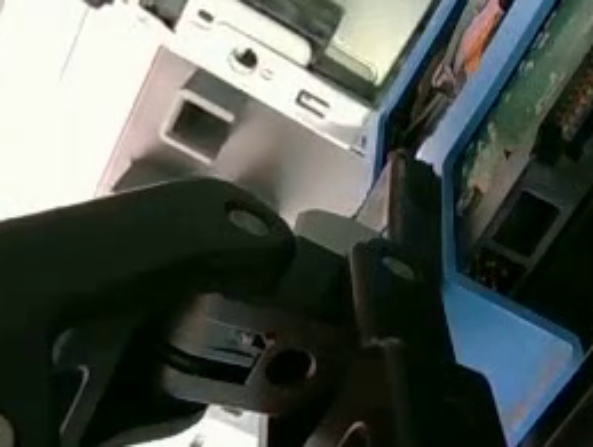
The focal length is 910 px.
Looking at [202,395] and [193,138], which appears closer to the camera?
[202,395]

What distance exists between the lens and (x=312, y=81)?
0.31m

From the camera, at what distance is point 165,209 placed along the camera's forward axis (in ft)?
0.35

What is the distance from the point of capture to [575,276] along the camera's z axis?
0.13 meters

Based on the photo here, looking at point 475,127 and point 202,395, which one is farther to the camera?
point 475,127

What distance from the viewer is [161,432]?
0.346ft

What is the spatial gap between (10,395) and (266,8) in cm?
24.9

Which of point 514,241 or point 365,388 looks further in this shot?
point 514,241

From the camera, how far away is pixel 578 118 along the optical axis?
0.13 m

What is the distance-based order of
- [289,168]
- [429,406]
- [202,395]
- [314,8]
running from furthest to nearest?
[289,168] → [314,8] → [202,395] → [429,406]

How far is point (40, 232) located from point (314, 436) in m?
0.04

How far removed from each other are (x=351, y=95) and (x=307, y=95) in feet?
0.05

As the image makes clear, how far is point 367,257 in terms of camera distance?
0.388 ft

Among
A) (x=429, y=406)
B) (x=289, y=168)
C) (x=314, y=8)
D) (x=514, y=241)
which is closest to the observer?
(x=429, y=406)

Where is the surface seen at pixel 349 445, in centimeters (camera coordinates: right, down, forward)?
(0.5, 2.3, 9.2)

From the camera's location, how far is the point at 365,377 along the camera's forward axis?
96 mm

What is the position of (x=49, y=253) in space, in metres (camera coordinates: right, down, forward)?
(-0.024, 0.003, 0.092)

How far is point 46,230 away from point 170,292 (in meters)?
0.01

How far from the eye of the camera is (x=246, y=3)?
30.7cm

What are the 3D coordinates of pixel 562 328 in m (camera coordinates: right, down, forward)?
(0.039, 0.015, 0.128)

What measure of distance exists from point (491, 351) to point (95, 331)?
0.196 feet

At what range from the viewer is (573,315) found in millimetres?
134

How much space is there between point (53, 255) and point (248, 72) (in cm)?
22.9
